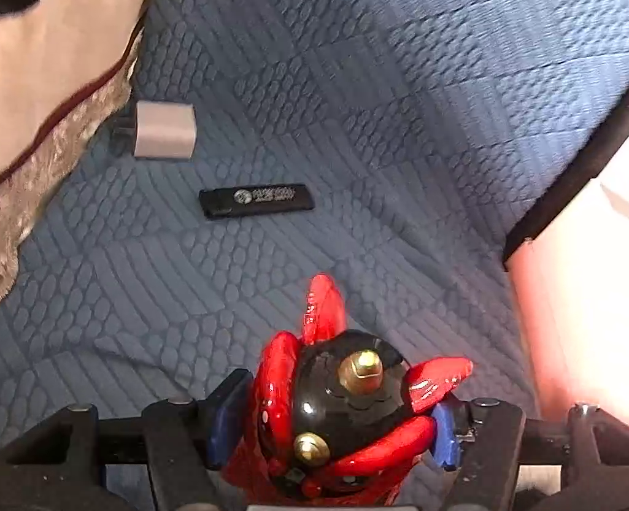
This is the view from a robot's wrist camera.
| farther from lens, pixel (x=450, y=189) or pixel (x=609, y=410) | Pixel (x=450, y=189) |
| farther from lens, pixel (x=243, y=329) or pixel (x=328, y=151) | Pixel (x=328, y=151) |
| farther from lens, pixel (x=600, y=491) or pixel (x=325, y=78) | Pixel (x=325, y=78) |
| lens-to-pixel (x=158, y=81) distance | 31.1 centimeters |
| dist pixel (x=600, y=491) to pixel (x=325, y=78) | 32.7 centimeters |
